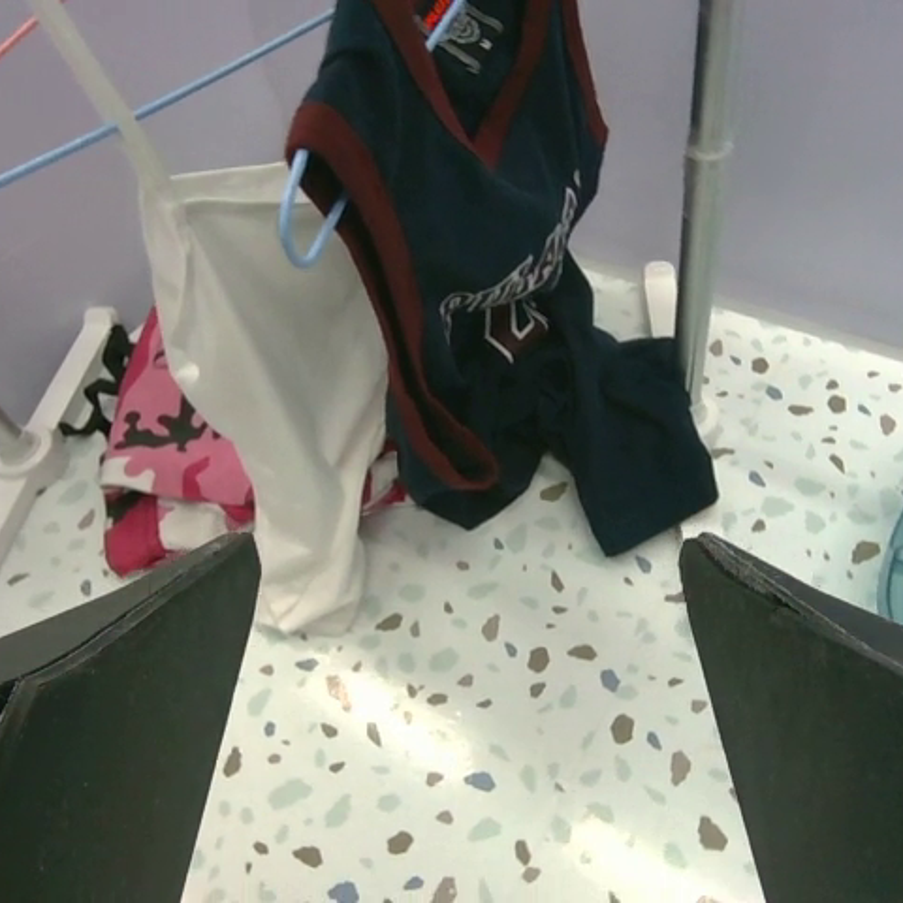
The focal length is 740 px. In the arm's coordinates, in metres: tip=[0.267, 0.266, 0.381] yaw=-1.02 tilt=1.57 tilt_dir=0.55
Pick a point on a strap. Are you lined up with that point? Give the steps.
Strap: pixel (142, 145)
Where the gripper would land, going straight down: (555, 890)
Error right in the image ≈ -0.142 m
Error up in the image ≈ 0.225 m
Image right, in the arm's axes = (cos(yaw), sin(yaw)) = (cos(-1.02), sin(-1.02)) = (0.523, -0.852)
Image up, in the arm's axes = (-sin(yaw), cos(yaw)) = (0.852, 0.523)
Move = error right · image right + error up · image up = -0.142 · (0.523, -0.852) + 0.225 · (0.852, 0.523) = (0.117, 0.239) m
Goal = tip + move = (0.267, 0.266) + (0.117, 0.239) = (0.384, 0.505) m
Length of the move = √(0.117² + 0.239²) = 0.266 m
Lined up (within 0.02 m)? 0.266 ≥ 0.02, so no
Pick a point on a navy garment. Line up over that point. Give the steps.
Navy garment: pixel (463, 149)
Where the gripper would land, going straight down: (555, 890)
Error right in the image ≈ -0.008 m
Error up in the image ≈ 0.250 m
Image right, in the arm's axes = (cos(yaw), sin(yaw)) = (cos(-1.02), sin(-1.02)) = (0.523, -0.852)
Image up, in the arm's axes = (-sin(yaw), cos(yaw)) = (0.852, 0.523)
Move = error right · image right + error up · image up = -0.008 · (0.523, -0.852) + 0.250 · (0.852, 0.523) = (0.209, 0.138) m
Goal = tip + move = (0.267, 0.266) + (0.209, 0.138) = (0.476, 0.404) m
Length of the move = √(0.209² + 0.138²) = 0.250 m
Already lined up (within 0.02 m)? 0.250 ≥ 0.02, so no
